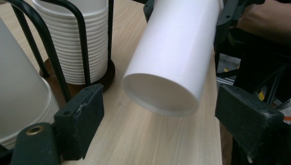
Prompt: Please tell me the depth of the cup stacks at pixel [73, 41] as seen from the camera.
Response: 15.9 centimetres

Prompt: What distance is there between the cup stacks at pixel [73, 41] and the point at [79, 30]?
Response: 2.7 centimetres

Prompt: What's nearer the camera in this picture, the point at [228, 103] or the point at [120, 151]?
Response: the point at [228, 103]

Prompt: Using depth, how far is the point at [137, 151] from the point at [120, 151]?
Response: 2.0 centimetres

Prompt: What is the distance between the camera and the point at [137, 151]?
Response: 17.5 centimetres

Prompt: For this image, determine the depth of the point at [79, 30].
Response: 13.7 centimetres

